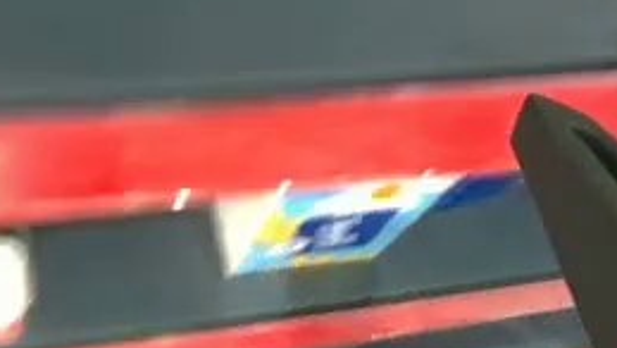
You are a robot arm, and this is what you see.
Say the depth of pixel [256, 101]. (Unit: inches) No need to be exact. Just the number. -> 12
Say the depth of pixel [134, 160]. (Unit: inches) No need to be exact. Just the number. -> 11
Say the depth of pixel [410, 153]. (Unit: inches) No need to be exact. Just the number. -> 13
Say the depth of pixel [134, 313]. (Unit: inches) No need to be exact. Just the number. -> 27
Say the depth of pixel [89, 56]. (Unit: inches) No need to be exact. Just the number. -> 11
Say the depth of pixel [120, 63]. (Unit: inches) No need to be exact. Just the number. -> 11
